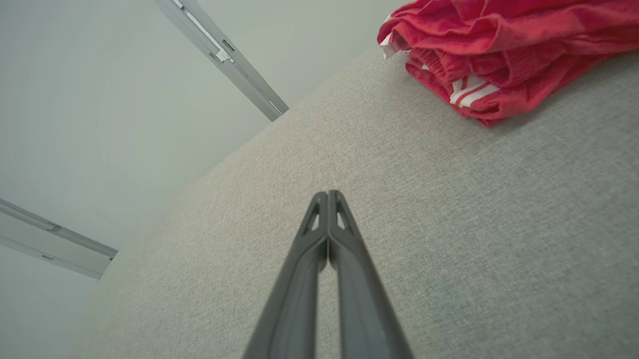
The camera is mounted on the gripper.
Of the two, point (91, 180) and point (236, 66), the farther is point (91, 180).
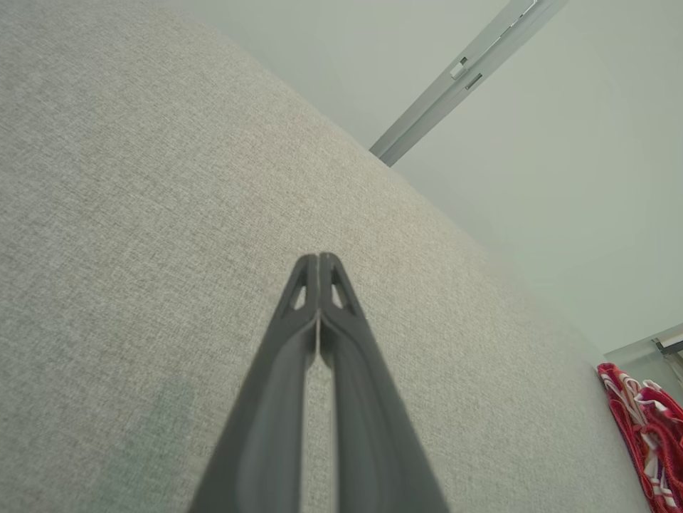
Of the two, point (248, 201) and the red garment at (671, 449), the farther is the red garment at (671, 449).
